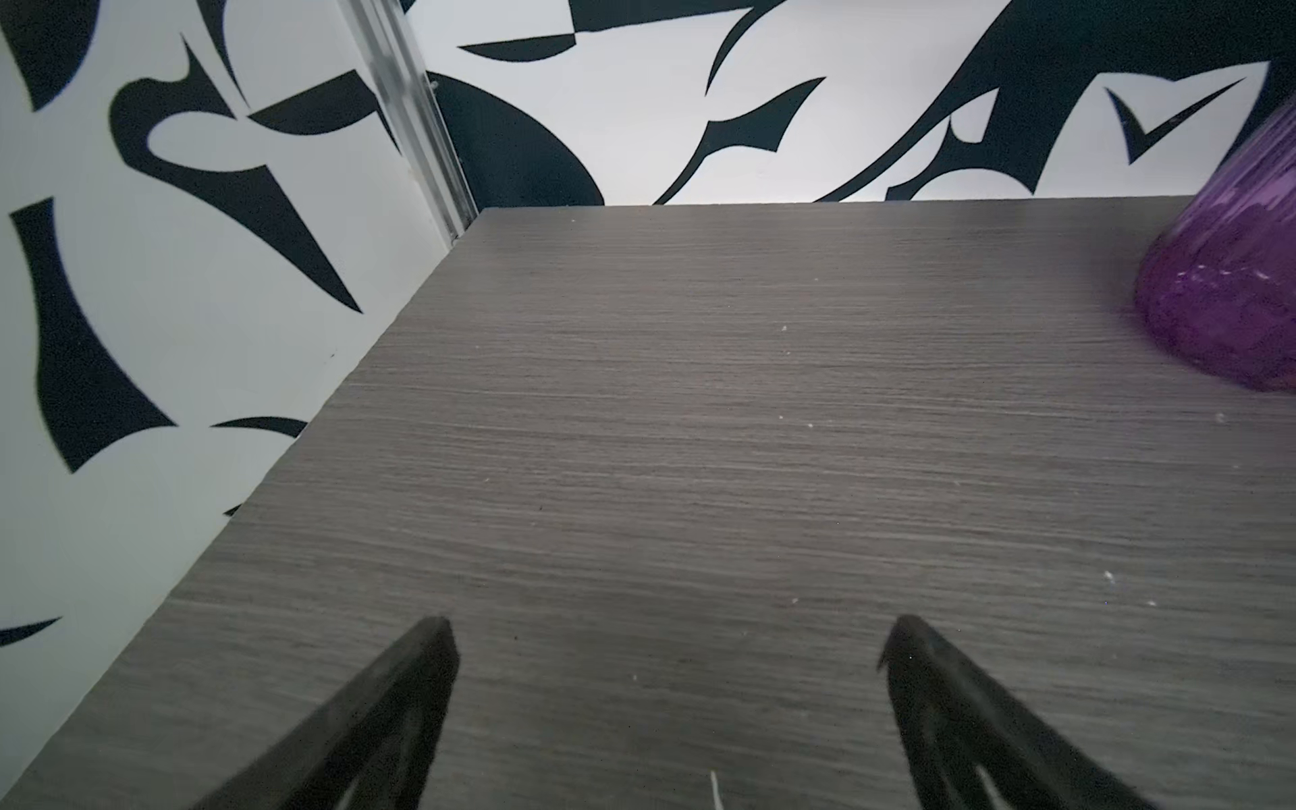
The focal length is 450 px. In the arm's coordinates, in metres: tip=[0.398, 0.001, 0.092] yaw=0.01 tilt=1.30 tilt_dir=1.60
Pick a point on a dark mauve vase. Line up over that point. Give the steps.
Dark mauve vase: at (1199, 288)
Spot straight below the gripper: (681, 745)
Gap right in the picture ≈ 0.262 m
Gap up in the picture ≈ 0.153 m
Picture right, in the arm's axes = (cos(yaw), sin(yaw)) = (cos(0.01), sin(0.01)) = (1.000, 0.010)
Picture up, in the arm's axes = (-sin(yaw), cos(yaw)) = (-0.010, 1.000)
Move = gap right × picture right + gap up × picture up = 0.262 × (1.000, 0.010) + 0.153 × (-0.010, 1.000) = (0.260, 0.156) m
Target = tip + move = (0.398, 0.001) + (0.260, 0.156) = (0.658, 0.157) m
Distance to move = √(0.260² + 0.156²) = 0.303 m
Lined up before moving (within 0.02 m)? 0.303 ≥ 0.02, so no
